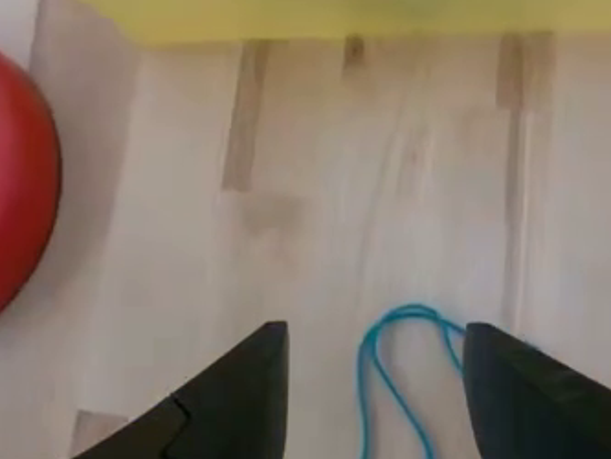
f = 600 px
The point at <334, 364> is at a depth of 9.1 in.
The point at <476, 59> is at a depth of 9.7 in.
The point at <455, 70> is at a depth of 9.7 in.
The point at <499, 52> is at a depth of 9.7 in.
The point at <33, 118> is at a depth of 9.7 in.
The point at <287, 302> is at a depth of 9.3 in.
